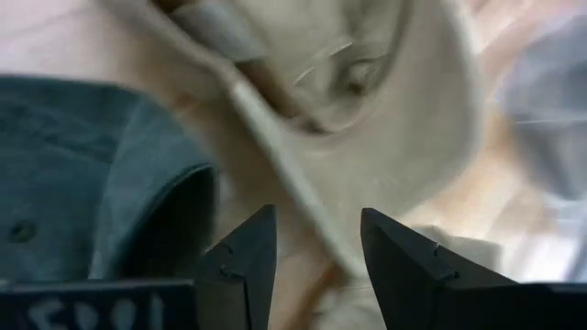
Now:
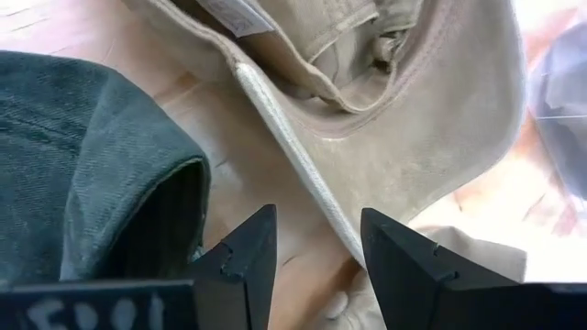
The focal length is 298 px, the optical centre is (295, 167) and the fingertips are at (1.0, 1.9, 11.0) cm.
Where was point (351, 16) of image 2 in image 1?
[326, 47]
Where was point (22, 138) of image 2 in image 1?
[66, 149]
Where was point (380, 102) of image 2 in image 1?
[357, 121]
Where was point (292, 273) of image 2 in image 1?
[285, 273]
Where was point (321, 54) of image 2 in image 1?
[301, 79]
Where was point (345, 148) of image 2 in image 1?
[328, 160]
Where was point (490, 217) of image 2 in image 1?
[467, 217]
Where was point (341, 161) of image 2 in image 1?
[325, 173]
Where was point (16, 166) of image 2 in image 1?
[60, 172]
